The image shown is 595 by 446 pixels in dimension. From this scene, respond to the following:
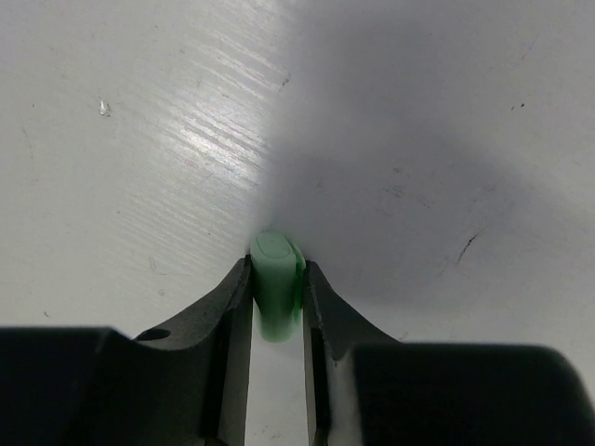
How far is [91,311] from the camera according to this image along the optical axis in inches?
6.91

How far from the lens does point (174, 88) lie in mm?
121

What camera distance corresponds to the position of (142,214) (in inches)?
5.73

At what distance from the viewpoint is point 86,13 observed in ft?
0.367

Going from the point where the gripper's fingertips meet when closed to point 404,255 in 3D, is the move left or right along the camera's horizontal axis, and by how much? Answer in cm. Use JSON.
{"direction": "right", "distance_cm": 4.9}

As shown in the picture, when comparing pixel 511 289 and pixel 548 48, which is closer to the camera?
pixel 548 48

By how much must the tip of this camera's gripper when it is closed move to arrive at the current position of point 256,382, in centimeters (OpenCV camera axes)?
(-1.5, 6.5, 4.1)

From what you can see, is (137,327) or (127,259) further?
(137,327)

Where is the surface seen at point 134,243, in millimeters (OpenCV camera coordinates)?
(-68, 8, 153)

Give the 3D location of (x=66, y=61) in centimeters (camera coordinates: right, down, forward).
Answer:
(-7.6, -5.4, 11.9)

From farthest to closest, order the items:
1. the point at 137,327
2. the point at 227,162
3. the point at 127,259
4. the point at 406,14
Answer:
the point at 137,327, the point at 127,259, the point at 227,162, the point at 406,14

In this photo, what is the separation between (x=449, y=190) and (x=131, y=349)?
0.389 feet

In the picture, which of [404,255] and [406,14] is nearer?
[406,14]

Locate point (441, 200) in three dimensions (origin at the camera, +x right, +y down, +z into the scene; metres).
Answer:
(0.053, -0.009, 0.132)

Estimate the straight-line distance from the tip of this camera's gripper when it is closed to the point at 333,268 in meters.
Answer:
0.021

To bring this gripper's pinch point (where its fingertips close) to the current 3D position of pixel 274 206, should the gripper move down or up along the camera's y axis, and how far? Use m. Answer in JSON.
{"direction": "up", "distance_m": 0.025}

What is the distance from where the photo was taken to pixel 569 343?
160 millimetres

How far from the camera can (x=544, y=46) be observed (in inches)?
4.16

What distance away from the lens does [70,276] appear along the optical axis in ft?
0.543

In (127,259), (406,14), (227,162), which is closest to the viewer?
(406,14)

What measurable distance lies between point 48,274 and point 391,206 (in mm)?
156

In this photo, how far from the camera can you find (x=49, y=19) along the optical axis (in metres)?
0.114

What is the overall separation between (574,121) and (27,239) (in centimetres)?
21.4

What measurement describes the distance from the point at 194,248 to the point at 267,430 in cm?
12.8

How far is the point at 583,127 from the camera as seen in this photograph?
11.5cm

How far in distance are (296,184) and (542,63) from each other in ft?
0.279

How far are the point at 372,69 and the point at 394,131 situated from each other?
0.070 feet
